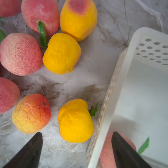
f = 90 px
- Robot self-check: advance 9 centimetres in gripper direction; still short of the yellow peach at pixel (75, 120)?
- no
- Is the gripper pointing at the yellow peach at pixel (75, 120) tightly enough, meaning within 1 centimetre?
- no
